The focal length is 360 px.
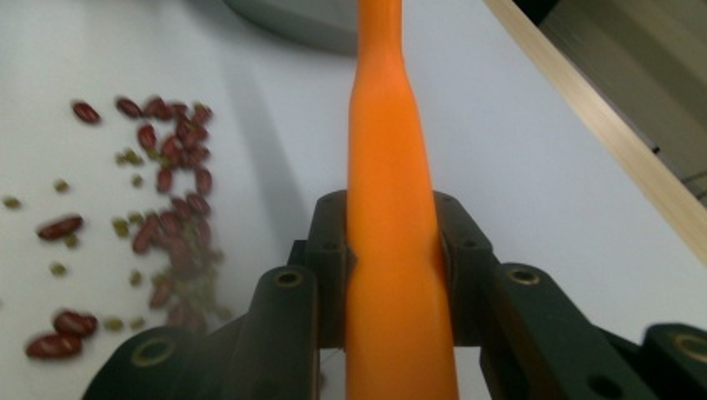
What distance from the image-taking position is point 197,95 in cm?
20.8

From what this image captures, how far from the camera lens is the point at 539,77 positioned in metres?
0.327

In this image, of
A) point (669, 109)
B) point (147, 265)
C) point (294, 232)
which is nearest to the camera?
point (147, 265)

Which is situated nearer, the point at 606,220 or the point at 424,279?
the point at 424,279

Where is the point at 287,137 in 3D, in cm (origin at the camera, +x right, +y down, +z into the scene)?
(-3.7, -3.5, 20.8)

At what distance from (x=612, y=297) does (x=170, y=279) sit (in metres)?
0.229

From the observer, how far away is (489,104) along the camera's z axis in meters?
0.282

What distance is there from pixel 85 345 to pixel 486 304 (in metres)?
0.136

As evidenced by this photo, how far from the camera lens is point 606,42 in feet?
4.077

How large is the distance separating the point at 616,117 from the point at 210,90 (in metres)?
0.384

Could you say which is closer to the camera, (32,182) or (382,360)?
(382,360)

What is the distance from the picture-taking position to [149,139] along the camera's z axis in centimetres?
18.2

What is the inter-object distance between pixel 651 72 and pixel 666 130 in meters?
0.192

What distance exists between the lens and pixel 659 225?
24.9 cm

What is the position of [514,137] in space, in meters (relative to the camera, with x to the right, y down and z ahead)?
(0.119, -0.045, 0.265)

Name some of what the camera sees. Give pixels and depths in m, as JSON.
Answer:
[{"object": "brush", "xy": [392, 217], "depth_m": 0.082}, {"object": "beans", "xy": [165, 177], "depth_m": 0.172}]

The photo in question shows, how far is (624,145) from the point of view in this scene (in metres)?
0.338

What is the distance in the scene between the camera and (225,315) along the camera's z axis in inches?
5.67
